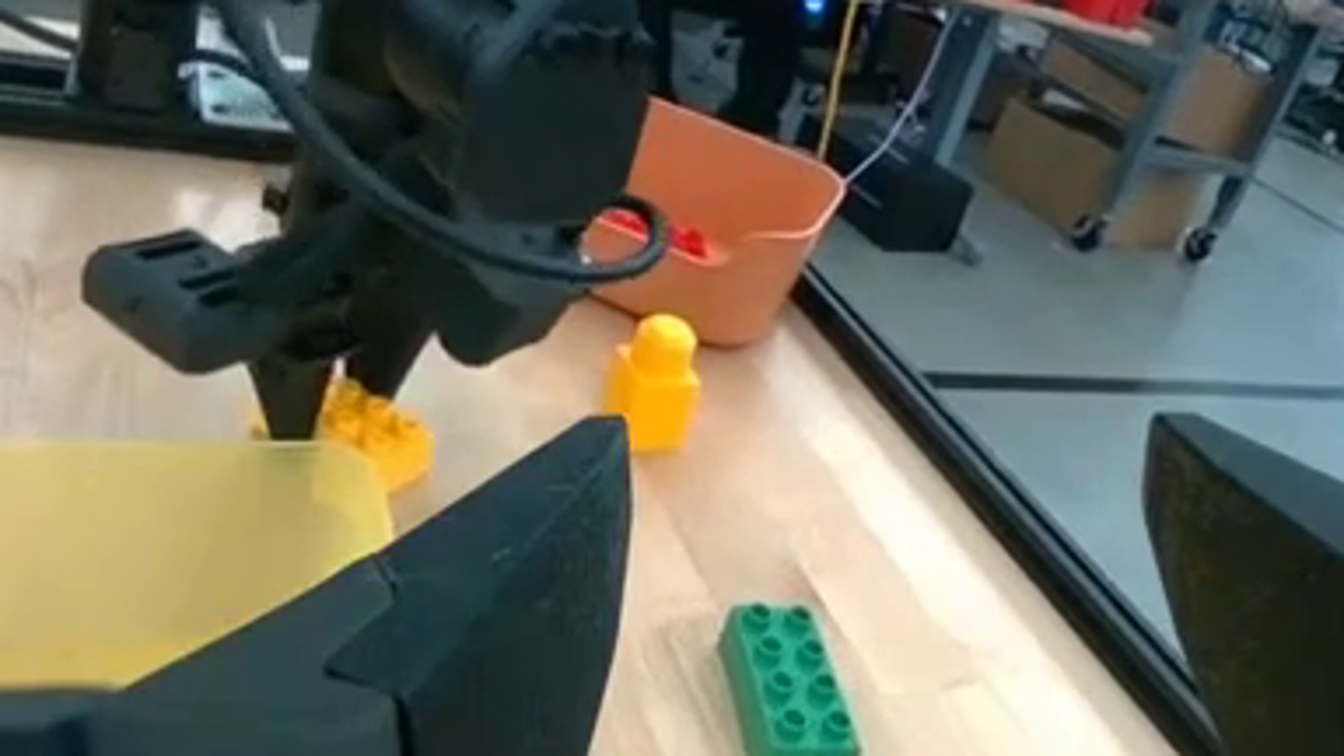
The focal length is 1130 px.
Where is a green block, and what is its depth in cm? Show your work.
Location: (796, 726)
Edge pixels: (741, 710), (839, 684)
Apparent span = √((839 - 741)² + (710 - 684)²) = 101 px
Actual span ≈ 3.4 cm
Distance = focal length · actual span / apparent span = 1130 · 3.4 / 101 = 38.0 cm
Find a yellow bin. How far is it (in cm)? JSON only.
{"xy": [43, 561], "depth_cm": 31.1}
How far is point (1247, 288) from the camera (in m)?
3.879
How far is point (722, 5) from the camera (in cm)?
324.4
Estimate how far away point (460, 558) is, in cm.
7.4
